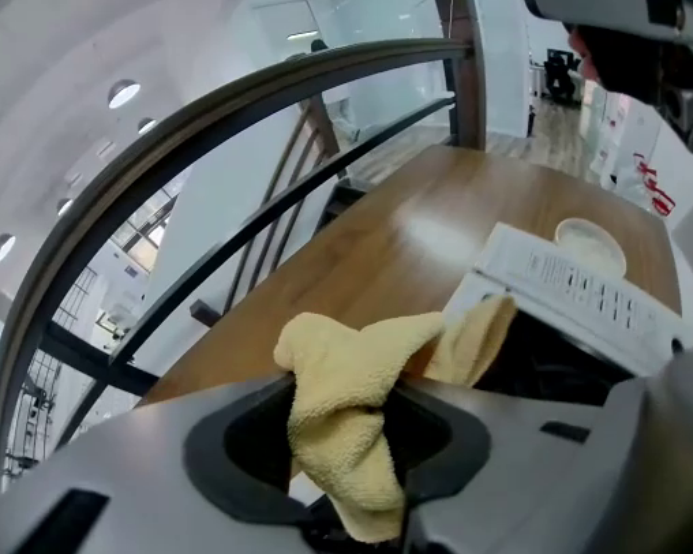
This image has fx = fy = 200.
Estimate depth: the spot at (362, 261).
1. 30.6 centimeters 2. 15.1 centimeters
1.
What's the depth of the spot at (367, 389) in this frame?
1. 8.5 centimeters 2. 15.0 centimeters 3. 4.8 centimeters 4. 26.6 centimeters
1.
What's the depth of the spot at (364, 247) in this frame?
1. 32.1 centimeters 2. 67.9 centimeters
1.
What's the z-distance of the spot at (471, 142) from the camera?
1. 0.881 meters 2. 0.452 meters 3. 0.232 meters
1.
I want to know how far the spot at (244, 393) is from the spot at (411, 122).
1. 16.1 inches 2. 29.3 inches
2.
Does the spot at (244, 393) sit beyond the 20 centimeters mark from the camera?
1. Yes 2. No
2.
